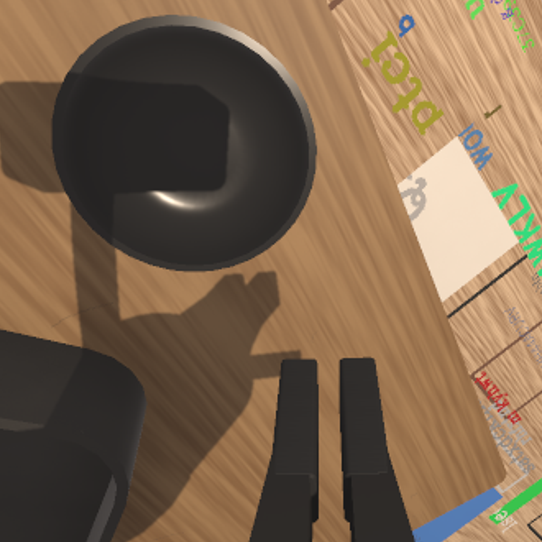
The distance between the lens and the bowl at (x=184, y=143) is 0.18 meters.
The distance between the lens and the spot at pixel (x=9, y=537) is 0.26 meters.
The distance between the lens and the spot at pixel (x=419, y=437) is 0.28 meters.
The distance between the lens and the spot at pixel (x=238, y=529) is 0.29 meters.
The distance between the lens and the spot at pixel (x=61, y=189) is 0.19 meters.
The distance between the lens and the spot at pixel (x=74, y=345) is 0.22 meters.
